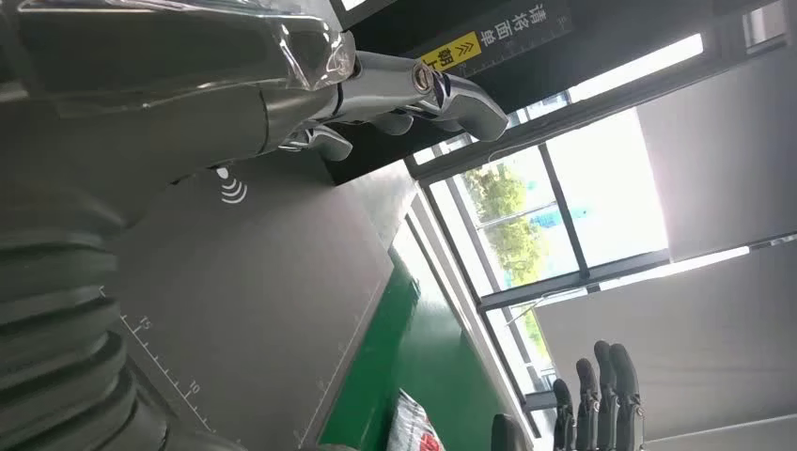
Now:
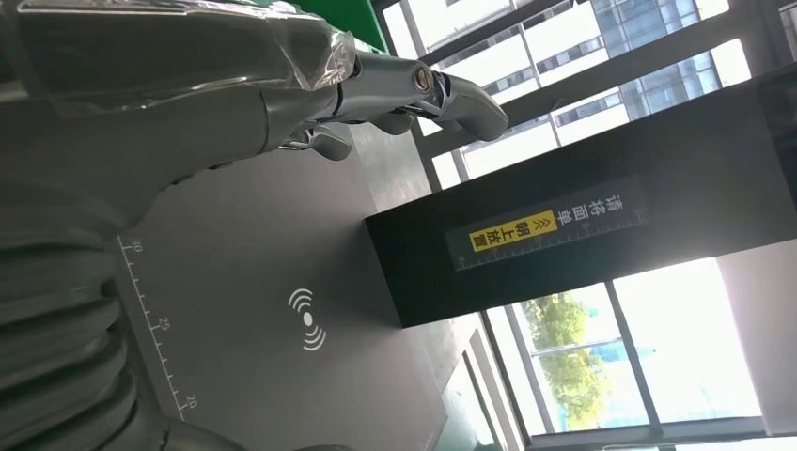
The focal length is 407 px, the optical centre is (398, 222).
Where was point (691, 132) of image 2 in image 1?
out of view
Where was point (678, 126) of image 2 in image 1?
out of view
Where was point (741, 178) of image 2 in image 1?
out of view
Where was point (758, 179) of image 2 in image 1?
out of view
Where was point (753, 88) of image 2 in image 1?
out of view
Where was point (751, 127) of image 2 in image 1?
out of view
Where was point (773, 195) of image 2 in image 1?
out of view
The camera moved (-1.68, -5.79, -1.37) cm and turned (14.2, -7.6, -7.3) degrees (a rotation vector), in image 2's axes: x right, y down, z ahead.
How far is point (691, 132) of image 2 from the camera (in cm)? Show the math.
In image 1: out of view, so can't triangulate
Estimated depth ≈ 36.1 cm
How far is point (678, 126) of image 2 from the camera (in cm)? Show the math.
In image 1: out of view, so can't triangulate
Estimated depth ≈ 36.4 cm
